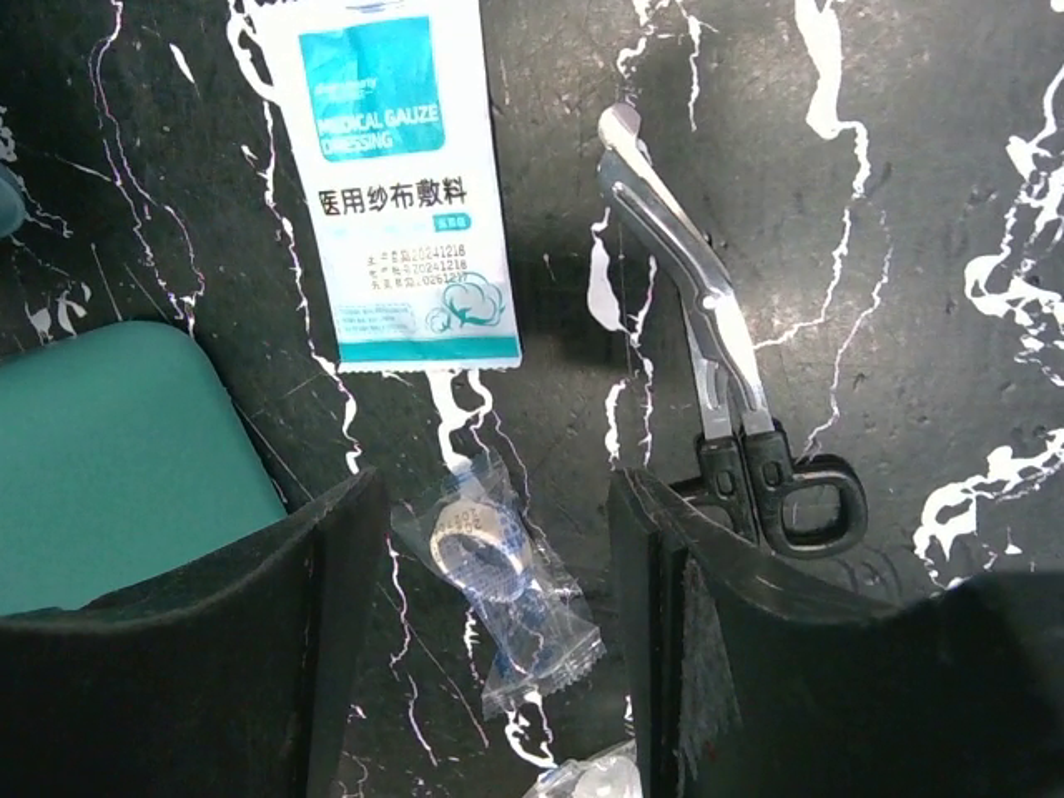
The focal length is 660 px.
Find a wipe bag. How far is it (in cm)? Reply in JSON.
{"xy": [463, 527], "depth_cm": 20.8}
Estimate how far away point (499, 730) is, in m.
0.271
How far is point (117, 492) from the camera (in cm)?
17.0
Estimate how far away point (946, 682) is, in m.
0.039
